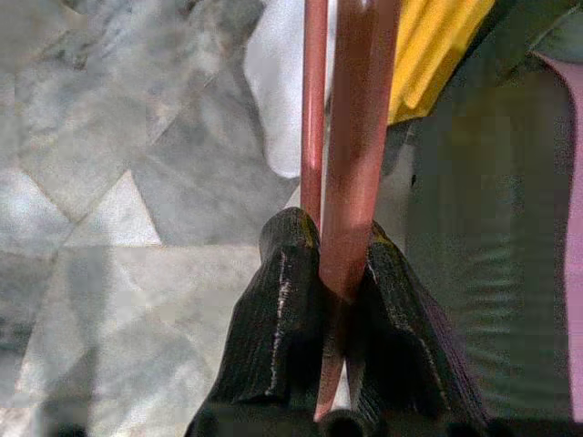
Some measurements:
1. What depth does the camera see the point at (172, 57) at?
84.2 centimetres
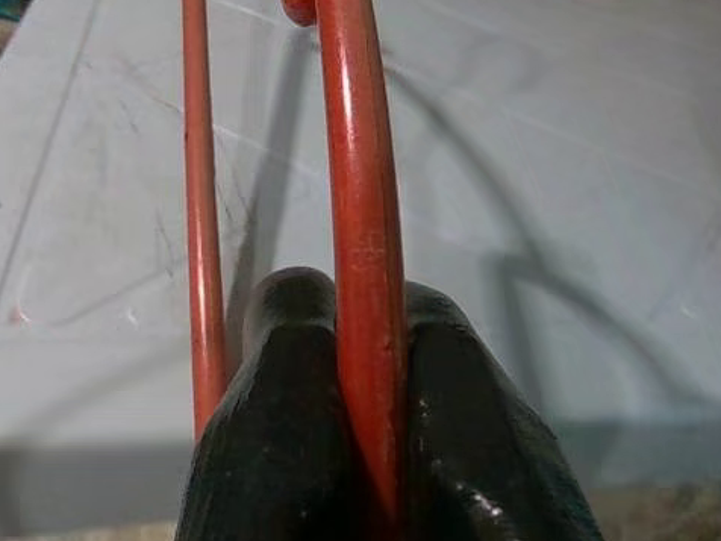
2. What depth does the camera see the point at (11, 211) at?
18.1 centimetres
